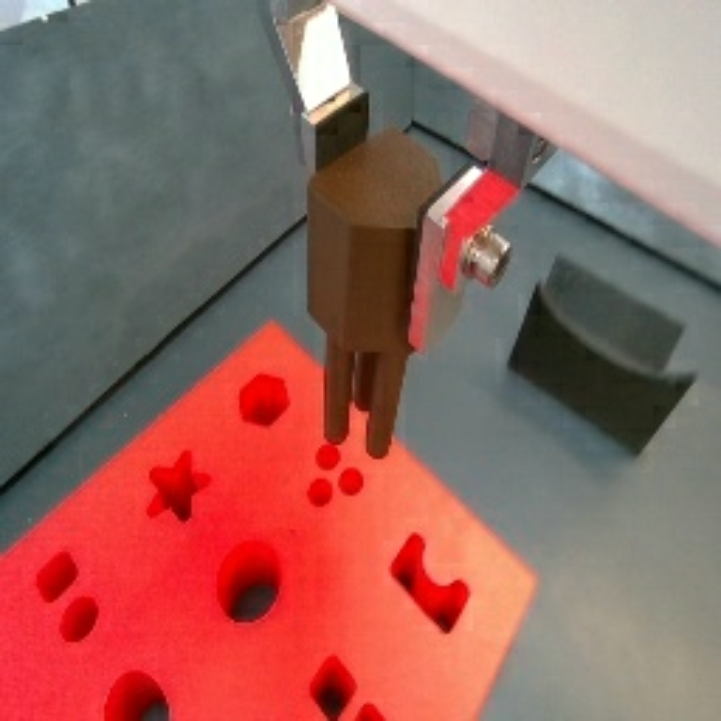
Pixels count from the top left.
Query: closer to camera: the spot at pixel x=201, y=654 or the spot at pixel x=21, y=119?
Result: Should be the spot at pixel x=201, y=654.
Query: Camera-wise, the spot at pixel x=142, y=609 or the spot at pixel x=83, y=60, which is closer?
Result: The closer one is the spot at pixel x=142, y=609.
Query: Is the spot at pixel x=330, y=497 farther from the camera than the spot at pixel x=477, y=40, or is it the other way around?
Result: The spot at pixel x=330, y=497 is more distant.
